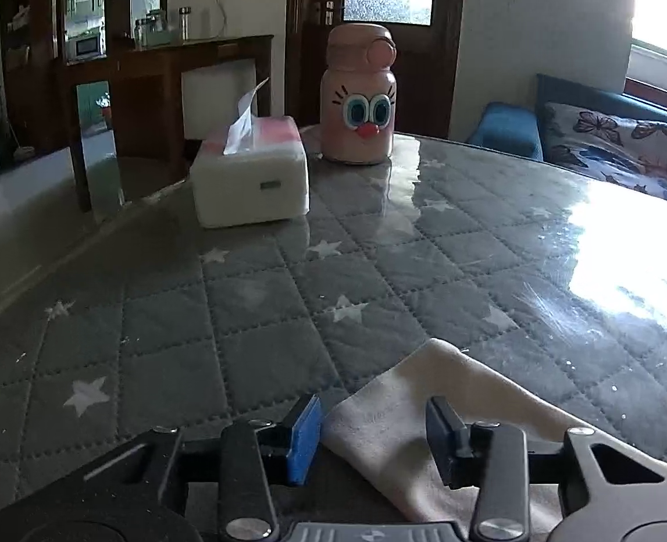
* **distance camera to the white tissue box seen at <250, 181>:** 30.0 cm.
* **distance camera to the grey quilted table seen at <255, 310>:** 23.4 cm.
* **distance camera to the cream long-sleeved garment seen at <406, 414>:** 15.9 cm.
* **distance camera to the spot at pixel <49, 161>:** 294.3 cm.
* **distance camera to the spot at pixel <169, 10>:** 192.9 cm.
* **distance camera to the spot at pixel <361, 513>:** 13.3 cm.
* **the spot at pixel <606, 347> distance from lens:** 20.7 cm.
